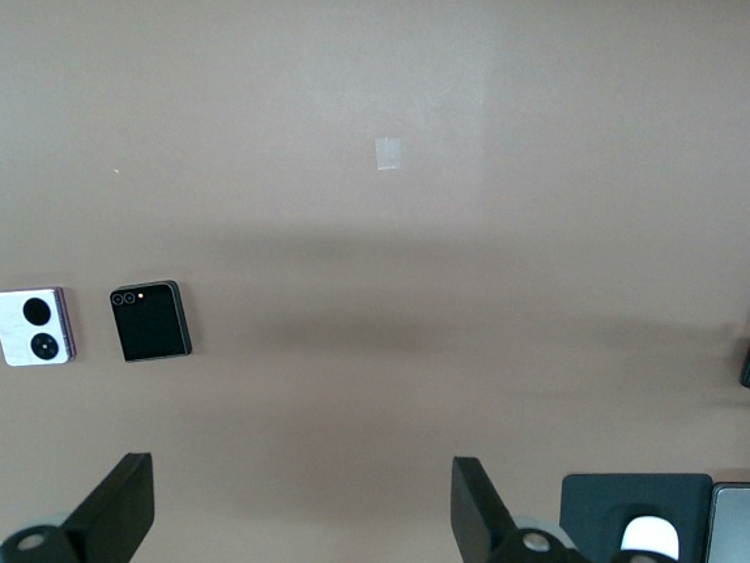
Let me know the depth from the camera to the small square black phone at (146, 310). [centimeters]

approximately 54.0 cm

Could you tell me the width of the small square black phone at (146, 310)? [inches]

approximately 2.9 in

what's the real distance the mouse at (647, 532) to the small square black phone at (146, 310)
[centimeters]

approximately 60.1 cm

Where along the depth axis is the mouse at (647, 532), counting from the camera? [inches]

approximately 21.9 in

